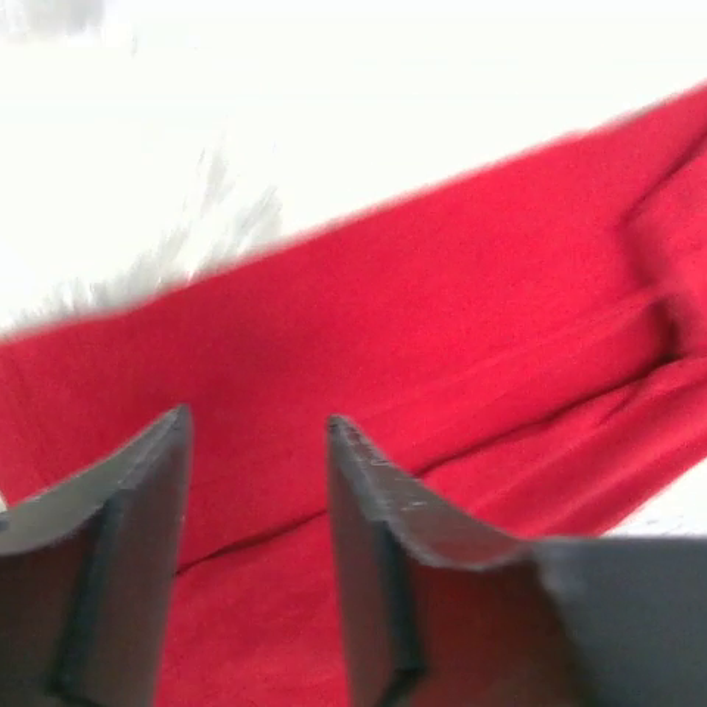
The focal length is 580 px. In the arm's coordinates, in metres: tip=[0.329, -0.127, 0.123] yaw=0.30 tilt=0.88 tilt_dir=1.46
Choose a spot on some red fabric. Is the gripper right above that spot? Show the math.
Red fabric: at (533, 327)
Spot straight below the gripper: (159, 375)
Error right in the image ≈ 0.206 m
Error up in the image ≈ 0.018 m
Image right, in the arm's axes = (cos(yaw), sin(yaw)) = (cos(0.30), sin(0.30)) = (0.955, 0.296)
Image up, in the arm's axes = (-sin(yaw), cos(yaw)) = (-0.296, 0.955)
Move = error right · image right + error up · image up = 0.206 · (0.955, 0.296) + 0.018 · (-0.296, 0.955) = (0.191, 0.078) m
Goal = tip + move = (0.329, -0.127) + (0.191, 0.078) = (0.520, -0.049) m
Distance to move = √(0.191² + 0.078²) = 0.206 m
Lined up (within 0.02 m)? 0.206 ≥ 0.02, so no
